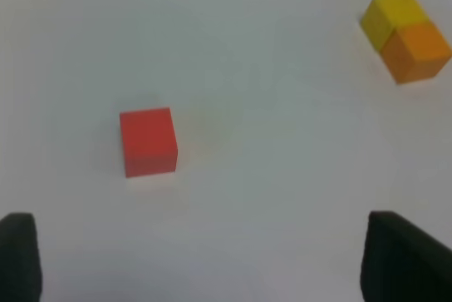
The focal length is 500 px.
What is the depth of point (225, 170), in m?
0.413
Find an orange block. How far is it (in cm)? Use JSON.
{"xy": [417, 51], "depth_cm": 44.3}
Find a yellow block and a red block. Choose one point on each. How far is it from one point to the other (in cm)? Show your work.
Yellow block: at (390, 12), depth ≈ 46.5 cm
Red block: at (148, 131), depth ≈ 38.3 cm
Difference in the image plane ≈ 23.8 cm
Depth difference = 46.5 - 38.3 = 8.2 cm
Straight-line distance = √(difference in the image plane² + depth difference²) = √(23.8² + 8.2²) = 25.2 cm
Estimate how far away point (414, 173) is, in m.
0.425
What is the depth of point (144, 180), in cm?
40.4
